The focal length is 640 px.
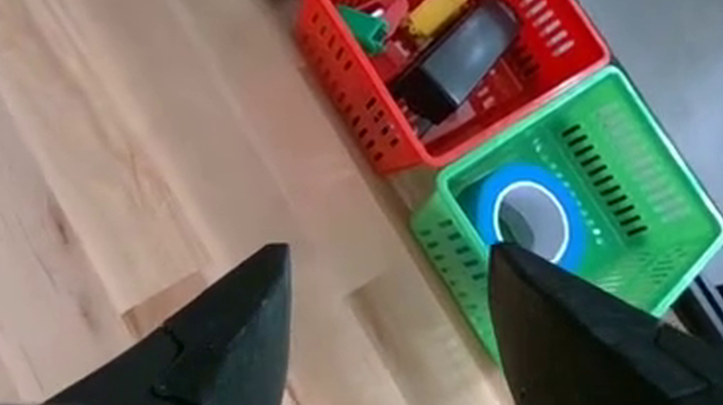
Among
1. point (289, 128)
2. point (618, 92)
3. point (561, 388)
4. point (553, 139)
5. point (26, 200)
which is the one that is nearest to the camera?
point (561, 388)

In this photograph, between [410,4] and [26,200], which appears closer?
[26,200]

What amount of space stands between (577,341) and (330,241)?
23.4cm

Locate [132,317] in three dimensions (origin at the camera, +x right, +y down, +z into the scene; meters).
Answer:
(-0.093, 0.047, 0.259)

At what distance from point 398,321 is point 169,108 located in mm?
149

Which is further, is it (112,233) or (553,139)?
(553,139)

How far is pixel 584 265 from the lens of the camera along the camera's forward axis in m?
0.37

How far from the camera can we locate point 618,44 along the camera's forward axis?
1.76m

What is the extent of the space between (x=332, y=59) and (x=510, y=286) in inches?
8.82

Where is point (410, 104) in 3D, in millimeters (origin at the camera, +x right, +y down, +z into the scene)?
(23, -47, 304)

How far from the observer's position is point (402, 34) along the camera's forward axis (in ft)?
1.17

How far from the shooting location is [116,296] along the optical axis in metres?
0.26

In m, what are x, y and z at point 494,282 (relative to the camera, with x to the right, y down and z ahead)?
(0.021, 0.013, 0.104)

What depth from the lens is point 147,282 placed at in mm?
266

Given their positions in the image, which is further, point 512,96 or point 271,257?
point 512,96

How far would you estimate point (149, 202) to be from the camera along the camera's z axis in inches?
10.84

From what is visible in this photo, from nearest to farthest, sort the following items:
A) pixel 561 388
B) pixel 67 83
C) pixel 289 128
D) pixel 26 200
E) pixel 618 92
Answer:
pixel 561 388 → pixel 26 200 → pixel 67 83 → pixel 289 128 → pixel 618 92

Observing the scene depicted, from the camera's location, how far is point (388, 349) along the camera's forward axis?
1.003 feet

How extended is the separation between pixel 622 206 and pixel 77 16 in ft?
1.03

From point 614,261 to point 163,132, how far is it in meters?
0.26

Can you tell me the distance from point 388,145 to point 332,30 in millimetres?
60

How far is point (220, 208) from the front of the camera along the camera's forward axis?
0.949 ft

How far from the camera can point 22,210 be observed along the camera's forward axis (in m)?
0.25
